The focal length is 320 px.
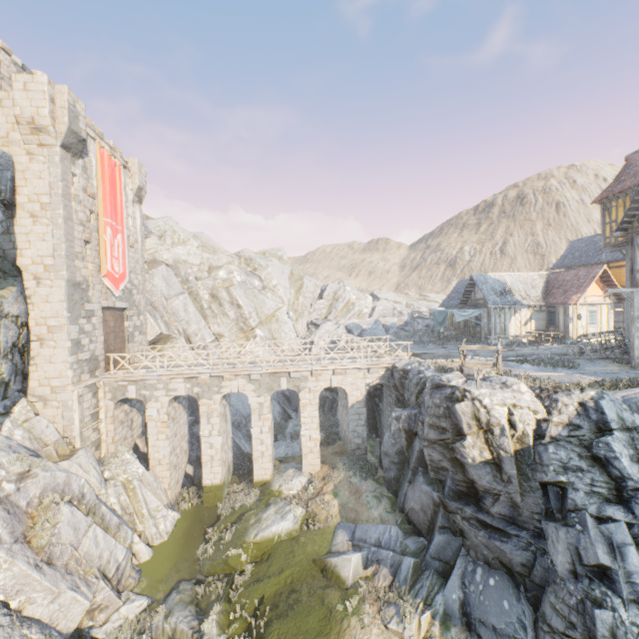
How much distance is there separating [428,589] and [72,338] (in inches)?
759

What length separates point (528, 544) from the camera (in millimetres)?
10359

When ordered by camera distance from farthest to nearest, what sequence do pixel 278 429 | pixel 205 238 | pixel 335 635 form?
pixel 205 238 > pixel 278 429 > pixel 335 635

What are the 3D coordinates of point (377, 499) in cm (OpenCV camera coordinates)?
(303, 935, 1658)

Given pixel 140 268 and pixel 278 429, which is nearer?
pixel 140 268

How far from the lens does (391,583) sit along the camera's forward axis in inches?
479

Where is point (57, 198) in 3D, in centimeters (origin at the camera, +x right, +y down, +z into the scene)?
(-1284, -594, 1565)

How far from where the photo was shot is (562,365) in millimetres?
17250

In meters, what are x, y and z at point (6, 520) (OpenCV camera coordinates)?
(-10.26, 6.60, 10.48)

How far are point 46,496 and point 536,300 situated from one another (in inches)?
1372

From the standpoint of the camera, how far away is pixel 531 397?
1141cm

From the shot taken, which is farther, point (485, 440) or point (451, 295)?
point (451, 295)

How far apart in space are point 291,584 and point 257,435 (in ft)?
26.5

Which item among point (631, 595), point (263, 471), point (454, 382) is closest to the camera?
point (631, 595)

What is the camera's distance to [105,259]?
61.2 ft

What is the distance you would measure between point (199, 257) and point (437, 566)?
3351cm

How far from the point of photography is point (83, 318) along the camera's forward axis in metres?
17.0

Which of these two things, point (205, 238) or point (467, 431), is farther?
point (205, 238)

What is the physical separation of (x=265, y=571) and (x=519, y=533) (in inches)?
391

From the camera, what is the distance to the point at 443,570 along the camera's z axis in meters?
12.3

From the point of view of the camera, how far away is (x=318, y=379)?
65.0ft

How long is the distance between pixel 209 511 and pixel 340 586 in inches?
393

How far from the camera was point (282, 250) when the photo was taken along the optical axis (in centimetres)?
4484
